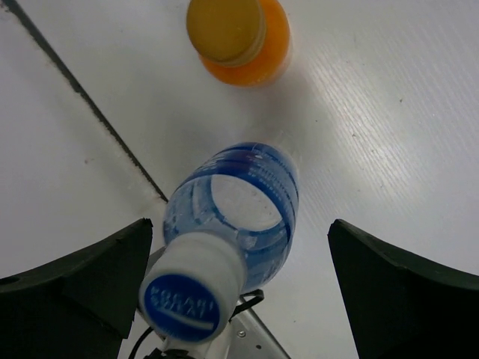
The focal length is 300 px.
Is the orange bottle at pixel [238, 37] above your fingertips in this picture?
Yes.

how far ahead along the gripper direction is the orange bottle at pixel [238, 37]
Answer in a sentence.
For the fingertips to be even with the orange bottle at pixel [238, 37], the arm must advance 6.8 centimetres.

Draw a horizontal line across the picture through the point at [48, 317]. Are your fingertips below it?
No.

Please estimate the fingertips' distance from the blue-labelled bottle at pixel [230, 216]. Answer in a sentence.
The separation between the fingertips and the blue-labelled bottle at pixel [230, 216] measures 3.4 centimetres.

